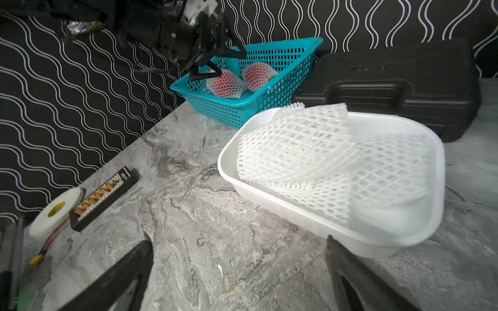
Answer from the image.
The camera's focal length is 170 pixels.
Aiming the tool tip at the black case near <419, 82> without moving forward requires 24.4 cm right and 6.1 cm up.
From where the picture was taken, the black case near <419, 82> is about 24.0 cm away.
